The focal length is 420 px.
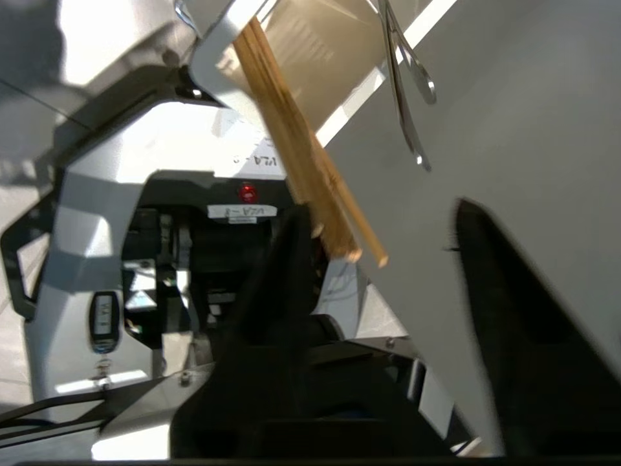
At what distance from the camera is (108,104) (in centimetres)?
74.7

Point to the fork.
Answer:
(399, 77)

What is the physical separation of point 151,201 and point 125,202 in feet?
0.105

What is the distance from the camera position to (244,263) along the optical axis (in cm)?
74.4

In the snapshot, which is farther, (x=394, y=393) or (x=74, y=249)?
(x=74, y=249)

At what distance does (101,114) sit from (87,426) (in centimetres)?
58.0

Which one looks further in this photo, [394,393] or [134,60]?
[134,60]

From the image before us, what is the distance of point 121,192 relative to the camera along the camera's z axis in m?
0.561

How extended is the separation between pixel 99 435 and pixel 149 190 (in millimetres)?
329

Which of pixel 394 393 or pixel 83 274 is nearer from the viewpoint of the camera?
pixel 394 393

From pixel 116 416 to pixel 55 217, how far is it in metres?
0.336

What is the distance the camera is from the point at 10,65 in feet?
2.255

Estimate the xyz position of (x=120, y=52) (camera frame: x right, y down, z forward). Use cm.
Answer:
(-30.1, -28.8, 69.8)

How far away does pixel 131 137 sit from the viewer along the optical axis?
0.534 meters

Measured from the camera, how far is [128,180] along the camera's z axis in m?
0.554

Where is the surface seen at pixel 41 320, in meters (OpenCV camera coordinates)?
(-0.385, 0.125, 0.634)

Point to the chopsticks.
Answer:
(299, 139)

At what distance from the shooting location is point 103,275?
0.618m

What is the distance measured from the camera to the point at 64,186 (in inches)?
21.51
